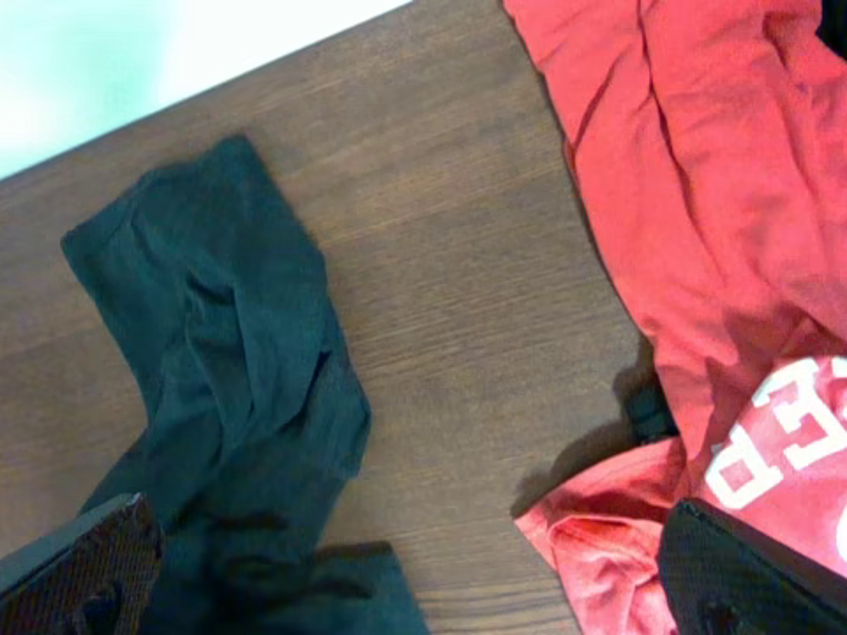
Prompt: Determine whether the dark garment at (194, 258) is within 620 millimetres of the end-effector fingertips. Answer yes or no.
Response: Yes.

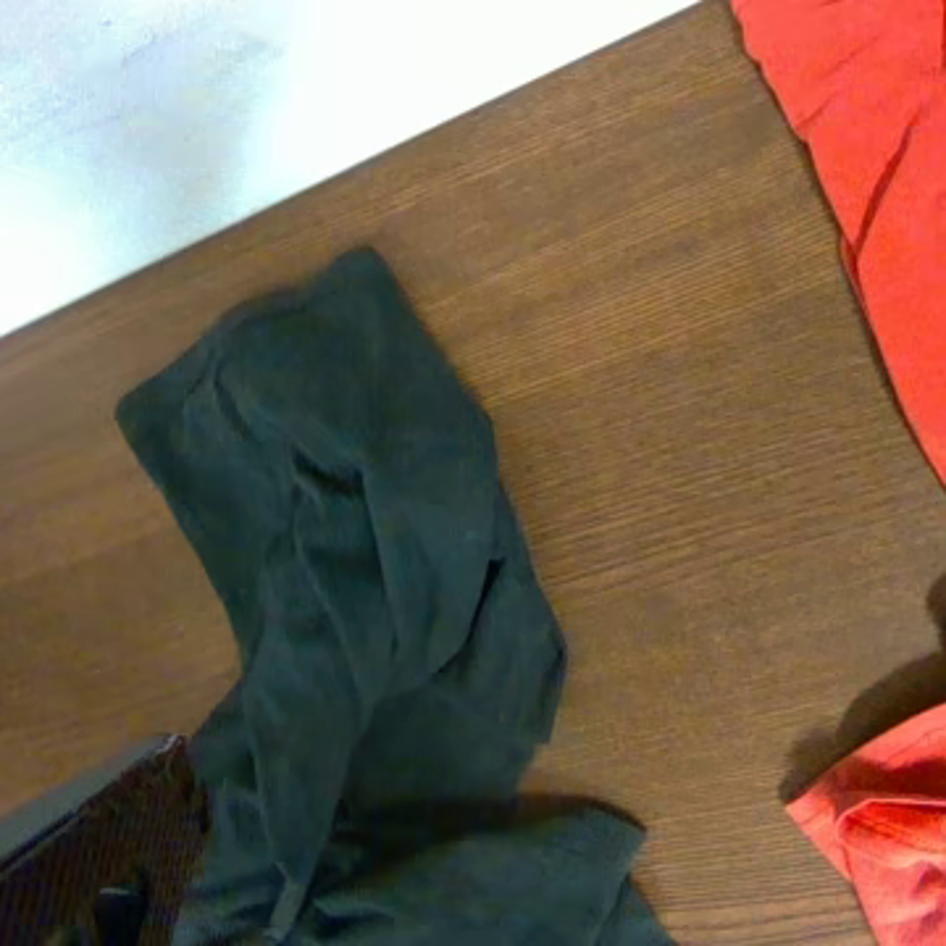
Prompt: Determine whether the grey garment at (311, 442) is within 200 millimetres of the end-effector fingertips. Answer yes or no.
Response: No.

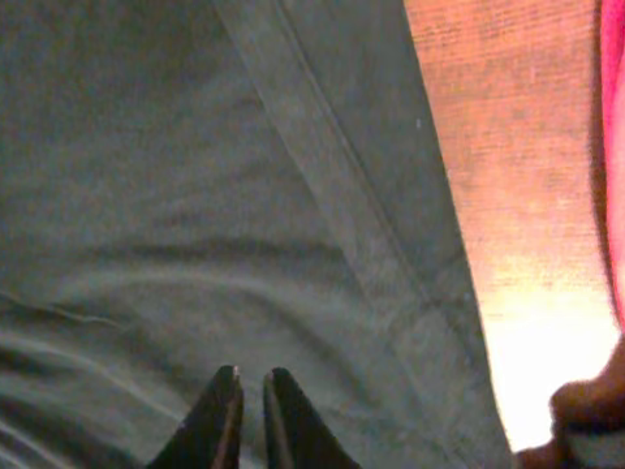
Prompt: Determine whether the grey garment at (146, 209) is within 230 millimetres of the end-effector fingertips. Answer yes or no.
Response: Yes.

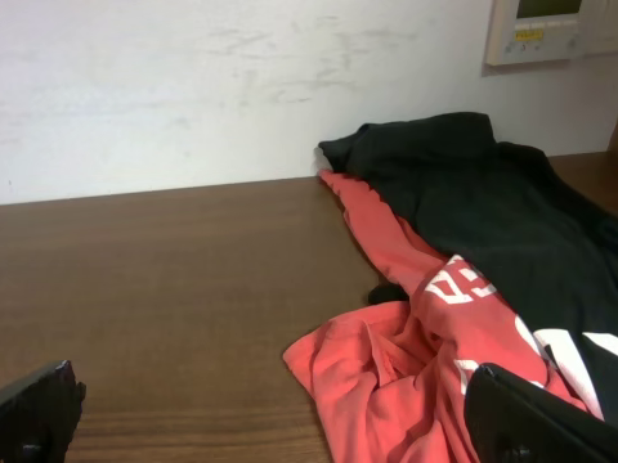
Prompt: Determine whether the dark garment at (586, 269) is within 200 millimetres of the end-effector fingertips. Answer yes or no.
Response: No.

